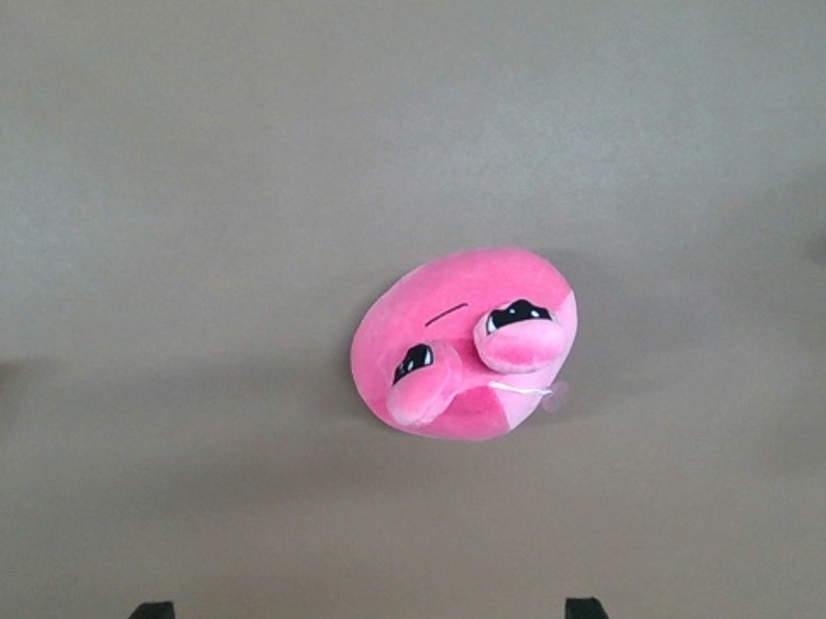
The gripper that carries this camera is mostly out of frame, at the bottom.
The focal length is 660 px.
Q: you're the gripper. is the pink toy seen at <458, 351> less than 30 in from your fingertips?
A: Yes.
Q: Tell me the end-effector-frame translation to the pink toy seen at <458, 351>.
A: Right by 1.7 in / up by 1.5 in / forward by 11.8 in.
